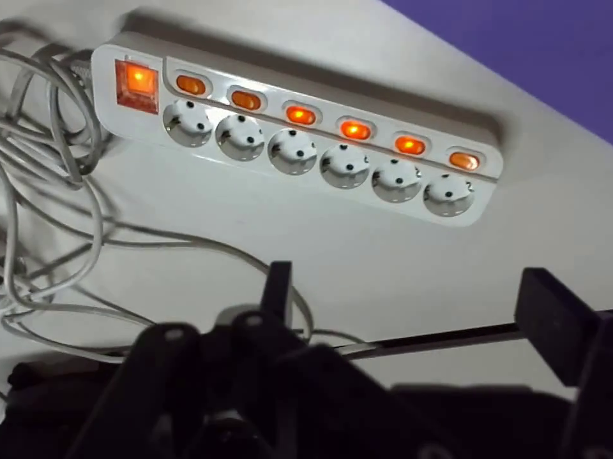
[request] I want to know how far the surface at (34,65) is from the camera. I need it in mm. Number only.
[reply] 364
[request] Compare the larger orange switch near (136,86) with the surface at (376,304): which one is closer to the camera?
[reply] larger orange switch near (136,86)
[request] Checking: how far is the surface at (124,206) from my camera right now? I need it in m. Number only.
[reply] 0.467
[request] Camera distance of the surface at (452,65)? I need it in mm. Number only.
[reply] 343
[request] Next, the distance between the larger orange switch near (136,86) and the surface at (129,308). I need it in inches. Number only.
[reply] 11.8
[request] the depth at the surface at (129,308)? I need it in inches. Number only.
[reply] 21.9
